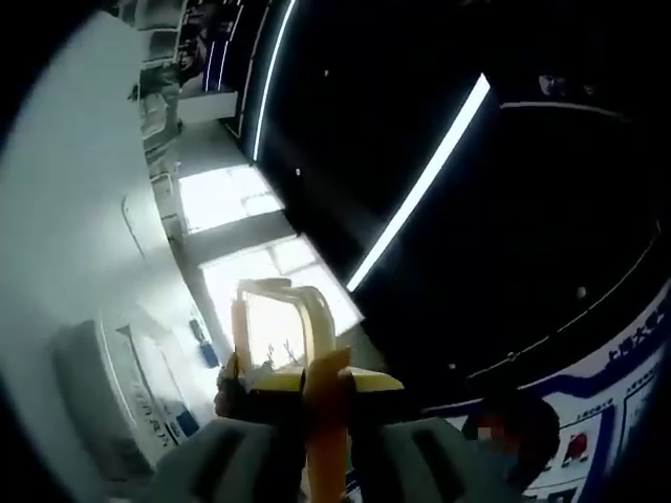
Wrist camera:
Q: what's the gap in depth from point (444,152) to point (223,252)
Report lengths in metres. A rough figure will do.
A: around 1.5 meters
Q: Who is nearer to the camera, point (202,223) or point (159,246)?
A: point (159,246)
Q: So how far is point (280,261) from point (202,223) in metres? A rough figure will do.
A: around 1.4 meters
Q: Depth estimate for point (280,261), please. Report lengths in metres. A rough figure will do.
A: around 3.1 meters
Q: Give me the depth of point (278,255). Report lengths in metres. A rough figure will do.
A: around 3.2 meters
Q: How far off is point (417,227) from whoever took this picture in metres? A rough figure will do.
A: around 2.2 meters
